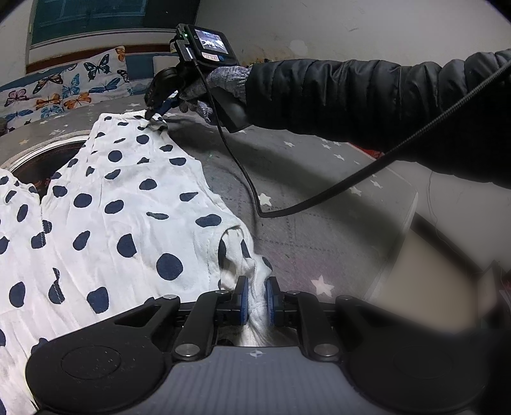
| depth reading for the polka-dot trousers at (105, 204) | 7.4 in |
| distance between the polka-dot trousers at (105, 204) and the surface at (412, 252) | 68.7 in |
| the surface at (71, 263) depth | 5.4 in |
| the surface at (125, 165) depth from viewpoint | 9.5 in |
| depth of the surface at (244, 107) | 10.6 in |
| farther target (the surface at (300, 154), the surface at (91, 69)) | The surface at (91, 69) |
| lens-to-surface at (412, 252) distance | 55.5 in |
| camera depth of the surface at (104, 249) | 6.1 in |
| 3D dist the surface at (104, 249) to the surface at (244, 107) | 8.9 in |
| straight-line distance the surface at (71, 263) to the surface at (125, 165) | 5.7 in |
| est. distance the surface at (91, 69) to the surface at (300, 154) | 71.6 in |
